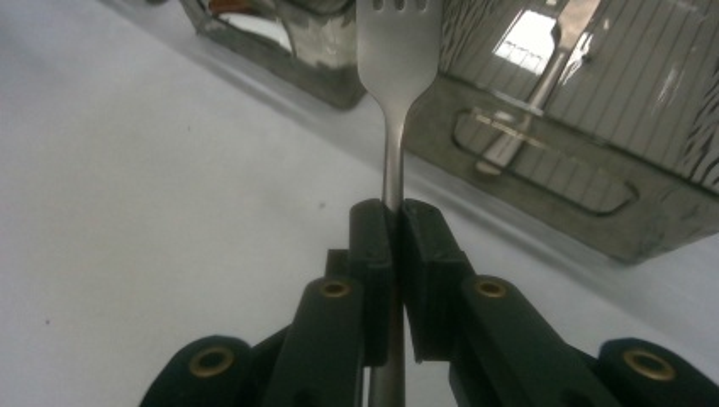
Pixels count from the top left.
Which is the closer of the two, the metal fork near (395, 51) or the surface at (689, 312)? the metal fork near (395, 51)
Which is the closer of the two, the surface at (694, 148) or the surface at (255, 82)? the surface at (694, 148)
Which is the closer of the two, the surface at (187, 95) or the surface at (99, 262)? the surface at (99, 262)
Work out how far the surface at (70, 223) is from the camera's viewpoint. approx. 227mm
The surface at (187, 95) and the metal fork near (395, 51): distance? approx. 221mm
